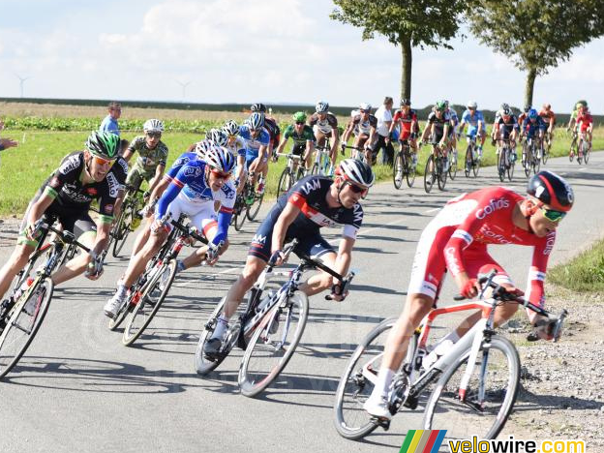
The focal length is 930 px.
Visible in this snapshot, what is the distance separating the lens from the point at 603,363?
9.12 m

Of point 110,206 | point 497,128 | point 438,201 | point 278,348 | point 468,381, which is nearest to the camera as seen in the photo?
point 468,381

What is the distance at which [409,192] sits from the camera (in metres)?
25.0

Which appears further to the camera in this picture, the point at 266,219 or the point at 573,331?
the point at 573,331

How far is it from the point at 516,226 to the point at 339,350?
3.36 meters

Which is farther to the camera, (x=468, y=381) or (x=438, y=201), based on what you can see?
(x=438, y=201)

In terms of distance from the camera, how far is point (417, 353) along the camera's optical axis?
6679 millimetres

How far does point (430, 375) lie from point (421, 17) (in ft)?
102

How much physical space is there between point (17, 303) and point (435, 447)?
388 cm

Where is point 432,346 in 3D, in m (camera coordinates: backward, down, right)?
(-6.89, 0.89, 0.97)

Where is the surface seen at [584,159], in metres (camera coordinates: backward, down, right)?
(-37.94, -2.77, 11.61)

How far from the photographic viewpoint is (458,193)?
24922 mm

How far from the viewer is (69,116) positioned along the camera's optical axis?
75.7 metres

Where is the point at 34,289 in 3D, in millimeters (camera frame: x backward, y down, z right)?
(-7990, 541, -2280)

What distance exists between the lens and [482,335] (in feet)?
19.9

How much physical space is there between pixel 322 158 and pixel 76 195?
1265 centimetres

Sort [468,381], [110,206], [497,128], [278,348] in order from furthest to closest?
[497,128] → [110,206] → [278,348] → [468,381]

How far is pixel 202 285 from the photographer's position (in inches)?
493

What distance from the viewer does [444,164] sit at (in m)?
25.3

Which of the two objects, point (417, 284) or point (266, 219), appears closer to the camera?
point (417, 284)

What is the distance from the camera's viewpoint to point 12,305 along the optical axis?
8.27 metres

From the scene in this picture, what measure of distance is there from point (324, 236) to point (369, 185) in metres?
8.93

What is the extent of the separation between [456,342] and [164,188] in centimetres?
633
